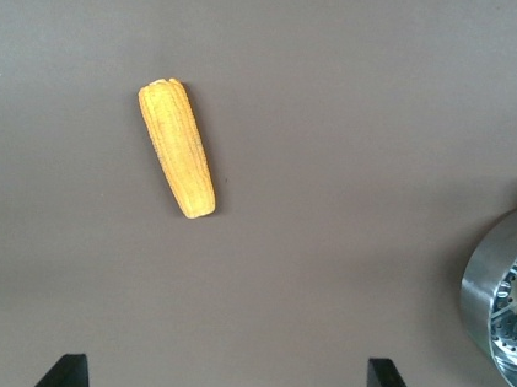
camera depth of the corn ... 507mm
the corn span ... 155mm
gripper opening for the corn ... 50mm
